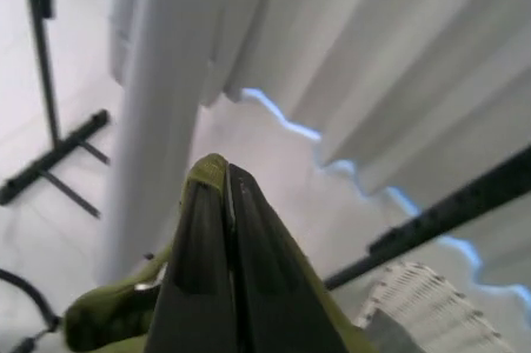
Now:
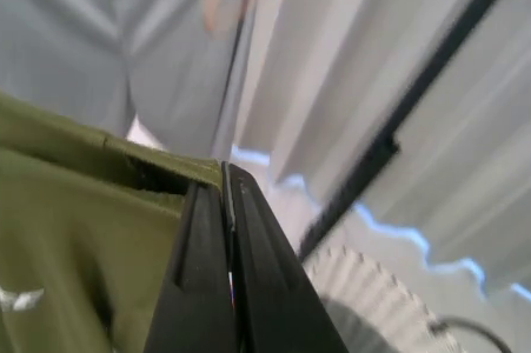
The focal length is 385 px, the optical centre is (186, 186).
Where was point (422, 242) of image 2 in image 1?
[472, 258]
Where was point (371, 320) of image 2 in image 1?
[430, 347]
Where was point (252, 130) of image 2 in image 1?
[306, 105]
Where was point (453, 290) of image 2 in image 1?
[498, 315]
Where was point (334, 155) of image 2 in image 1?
[398, 147]
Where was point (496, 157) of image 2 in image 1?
out of view
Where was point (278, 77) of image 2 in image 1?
[353, 46]
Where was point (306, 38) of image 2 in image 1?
[401, 3]
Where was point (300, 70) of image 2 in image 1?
[383, 42]
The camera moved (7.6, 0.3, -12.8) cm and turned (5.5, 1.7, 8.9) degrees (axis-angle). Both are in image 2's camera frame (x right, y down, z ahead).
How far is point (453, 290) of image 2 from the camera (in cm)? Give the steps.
Same point in image 1: (498, 315)
Lens distortion: too large to triangulate
Estimated depth ≈ 124.1 cm
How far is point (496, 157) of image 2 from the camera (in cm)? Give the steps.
Same point in image 1: out of view, so can't triangulate
Estimated depth ≈ 101.0 cm
